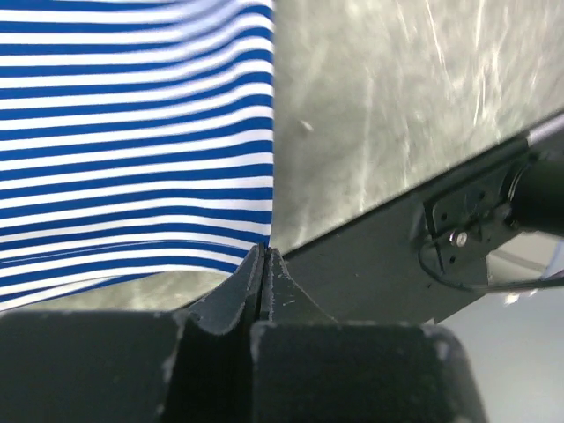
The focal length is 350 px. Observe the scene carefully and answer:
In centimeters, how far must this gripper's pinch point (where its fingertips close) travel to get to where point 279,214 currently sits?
8.3

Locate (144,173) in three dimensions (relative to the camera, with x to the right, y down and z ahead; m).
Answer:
(-0.077, -0.023, 0.193)

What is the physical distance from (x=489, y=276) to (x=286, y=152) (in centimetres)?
22.8

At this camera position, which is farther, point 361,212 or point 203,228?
point 361,212

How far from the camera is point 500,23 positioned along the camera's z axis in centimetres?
25.7

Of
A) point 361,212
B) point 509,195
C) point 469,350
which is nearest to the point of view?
point 361,212

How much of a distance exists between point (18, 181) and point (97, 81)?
0.065 metres

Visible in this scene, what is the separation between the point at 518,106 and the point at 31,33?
33.7 centimetres

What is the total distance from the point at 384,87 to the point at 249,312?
8.12 inches

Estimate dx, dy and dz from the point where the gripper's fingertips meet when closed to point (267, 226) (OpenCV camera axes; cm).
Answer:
(-0.3, -0.9, 7.7)

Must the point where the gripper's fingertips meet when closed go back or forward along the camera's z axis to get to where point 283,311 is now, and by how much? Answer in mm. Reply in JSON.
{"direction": "back", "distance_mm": 69}

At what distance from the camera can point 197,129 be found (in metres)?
0.197

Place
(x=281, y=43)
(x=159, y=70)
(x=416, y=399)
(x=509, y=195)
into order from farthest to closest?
(x=509, y=195) > (x=281, y=43) > (x=159, y=70) > (x=416, y=399)

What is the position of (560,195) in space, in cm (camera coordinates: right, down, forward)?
(20.2, -1.3, 24.6)

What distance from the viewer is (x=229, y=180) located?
0.685ft

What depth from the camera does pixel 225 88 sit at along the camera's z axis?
0.644 ft

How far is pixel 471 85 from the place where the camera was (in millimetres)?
260

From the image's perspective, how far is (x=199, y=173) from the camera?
20.3 centimetres

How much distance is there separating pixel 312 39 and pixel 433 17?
0.308 ft

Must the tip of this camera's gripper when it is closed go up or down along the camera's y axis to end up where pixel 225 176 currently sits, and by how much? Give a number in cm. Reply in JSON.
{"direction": "up", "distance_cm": 4.0}

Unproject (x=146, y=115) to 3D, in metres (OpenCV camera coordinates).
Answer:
(-0.073, -0.053, 0.187)

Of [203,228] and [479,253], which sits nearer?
[203,228]

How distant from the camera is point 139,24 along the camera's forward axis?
6.95 inches

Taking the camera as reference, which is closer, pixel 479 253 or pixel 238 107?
pixel 238 107

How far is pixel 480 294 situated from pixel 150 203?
292 mm

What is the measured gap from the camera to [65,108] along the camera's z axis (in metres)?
0.174

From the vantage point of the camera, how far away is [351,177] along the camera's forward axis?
0.795 feet
